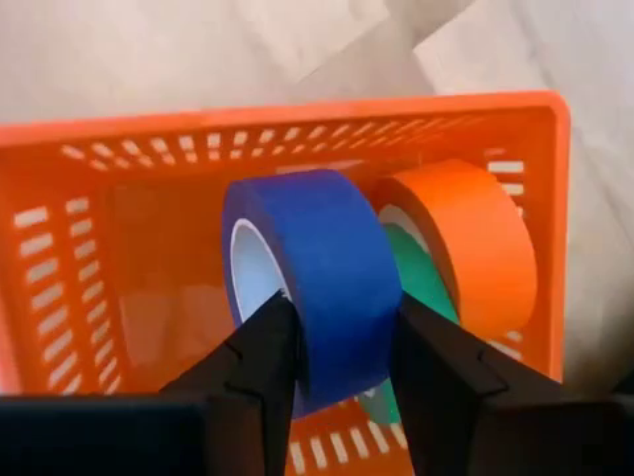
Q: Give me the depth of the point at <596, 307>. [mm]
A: 205 mm
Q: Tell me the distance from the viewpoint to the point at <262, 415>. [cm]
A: 6.1 cm
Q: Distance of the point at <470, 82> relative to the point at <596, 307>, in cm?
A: 12.3 cm
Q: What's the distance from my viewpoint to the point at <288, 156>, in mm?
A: 138 mm
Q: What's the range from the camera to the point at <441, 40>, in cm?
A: 16.5 cm
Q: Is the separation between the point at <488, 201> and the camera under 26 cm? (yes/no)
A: yes
